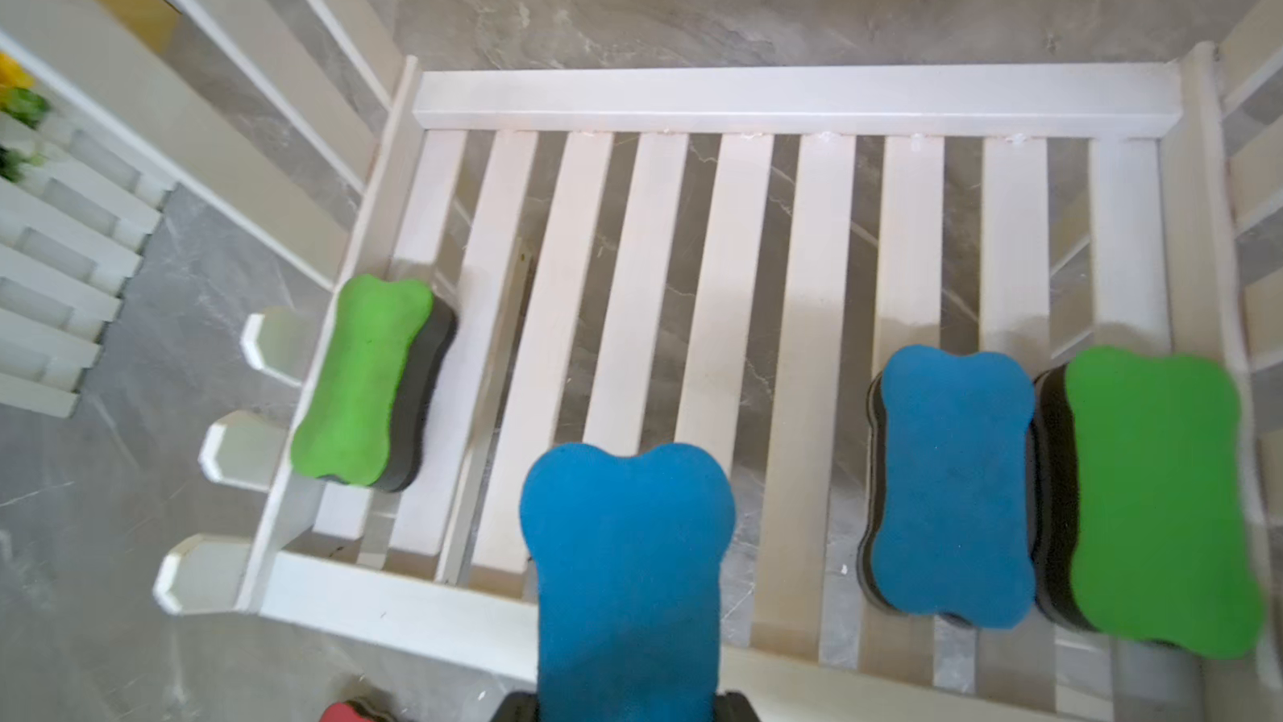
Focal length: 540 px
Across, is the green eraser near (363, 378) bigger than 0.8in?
Yes.
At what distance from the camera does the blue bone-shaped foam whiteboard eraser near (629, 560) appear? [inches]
3.7in.
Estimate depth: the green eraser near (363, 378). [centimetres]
18.3cm.
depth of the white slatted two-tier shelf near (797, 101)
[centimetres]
20.2cm.
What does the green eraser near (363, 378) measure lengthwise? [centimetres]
7.0cm.
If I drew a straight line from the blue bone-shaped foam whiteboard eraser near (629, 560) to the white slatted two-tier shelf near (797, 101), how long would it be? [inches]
7.2in.
